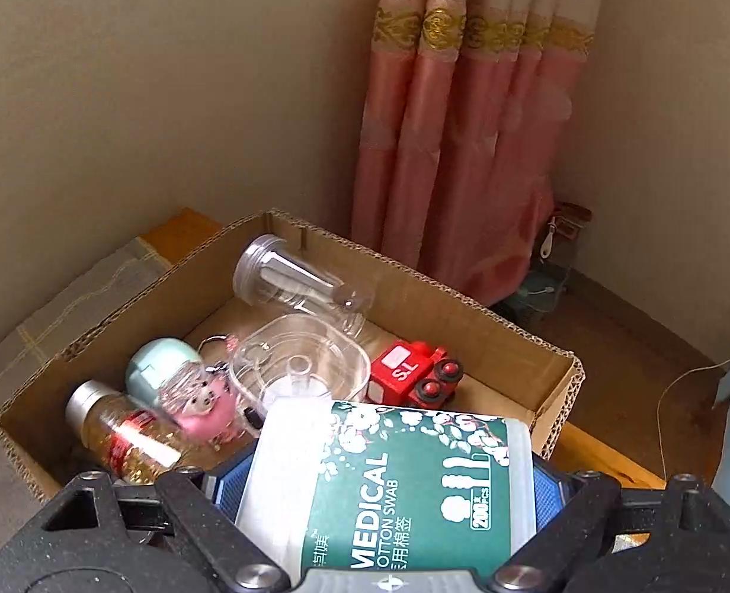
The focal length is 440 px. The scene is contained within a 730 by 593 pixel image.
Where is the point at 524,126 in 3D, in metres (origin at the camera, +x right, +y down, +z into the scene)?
(0.281, -0.313, 0.719)

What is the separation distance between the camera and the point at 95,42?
0.888 ft

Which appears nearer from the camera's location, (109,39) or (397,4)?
(109,39)

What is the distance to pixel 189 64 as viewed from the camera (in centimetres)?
36.3

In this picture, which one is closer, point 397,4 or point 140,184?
point 140,184

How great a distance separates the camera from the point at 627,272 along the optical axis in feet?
3.53

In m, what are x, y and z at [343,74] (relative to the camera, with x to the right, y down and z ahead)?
(-0.031, -0.301, 0.546)

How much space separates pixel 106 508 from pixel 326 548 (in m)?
0.05

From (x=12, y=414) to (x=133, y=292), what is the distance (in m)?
0.17

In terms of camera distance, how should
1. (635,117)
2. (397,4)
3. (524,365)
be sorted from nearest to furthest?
1. (524,365)
2. (397,4)
3. (635,117)

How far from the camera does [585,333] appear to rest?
43.03 inches

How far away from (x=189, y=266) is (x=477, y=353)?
0.659ft

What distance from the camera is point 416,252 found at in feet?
2.21

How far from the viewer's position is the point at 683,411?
0.91m

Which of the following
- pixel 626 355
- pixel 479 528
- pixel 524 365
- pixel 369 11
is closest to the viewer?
pixel 479 528

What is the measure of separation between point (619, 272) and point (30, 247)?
127.9 centimetres

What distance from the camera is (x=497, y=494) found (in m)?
0.09

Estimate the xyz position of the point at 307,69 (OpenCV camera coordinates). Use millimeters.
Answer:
(-72, -282, 491)

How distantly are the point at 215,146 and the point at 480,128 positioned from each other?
0.36 metres

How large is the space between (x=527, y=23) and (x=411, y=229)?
36.8cm

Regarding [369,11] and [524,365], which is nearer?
[524,365]

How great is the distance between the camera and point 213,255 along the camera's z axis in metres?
0.30

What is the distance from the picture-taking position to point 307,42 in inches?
18.31
